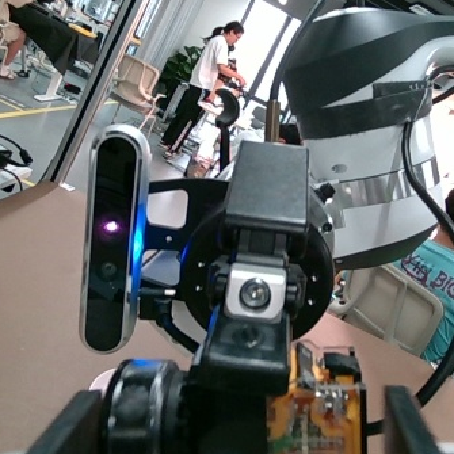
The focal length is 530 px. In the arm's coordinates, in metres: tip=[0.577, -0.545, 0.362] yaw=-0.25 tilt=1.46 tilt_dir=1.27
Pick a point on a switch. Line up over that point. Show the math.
Switch: at (319, 442)
Spot straight below the gripper: (246, 402)
Error right in the image ≈ 0.023 m
Error up in the image ≈ -0.012 m
Image right, in the arm's axes = (cos(yaw), sin(yaw)) = (cos(-0.25), sin(-0.25)) = (0.969, -0.247)
Image up, in the arm's axes = (-sin(yaw), cos(yaw)) = (0.247, 0.969)
Move = error right × image right + error up × image up = 0.023 × (0.969, -0.247) + (-0.012) × (0.247, 0.969) = (0.019, -0.017) m
Target = tip + move = (0.577, -0.545) + (0.019, -0.017) = (0.596, -0.562) m
Length of the move = √(0.019² + (-0.017)²) = 0.025 m
Lined up before the move (within 0.02 m)? 0.025 ≥ 0.02, so no
